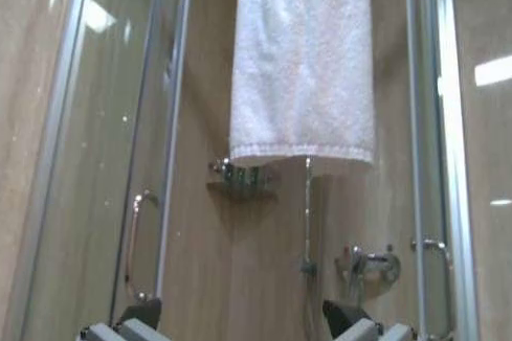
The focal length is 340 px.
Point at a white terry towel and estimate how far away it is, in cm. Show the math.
Position in the image: (302, 96)
Endpoints: (235, 57), (371, 57)
Apparent size = 371 - 235 = 136 px
Actual size: about 20.6 cm
Distance = focal length * actual size / apparent size = 340 * 20.6 / 136 = 51.5 cm
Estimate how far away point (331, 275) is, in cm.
118.2
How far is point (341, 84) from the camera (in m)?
0.487
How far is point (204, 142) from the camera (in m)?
1.398
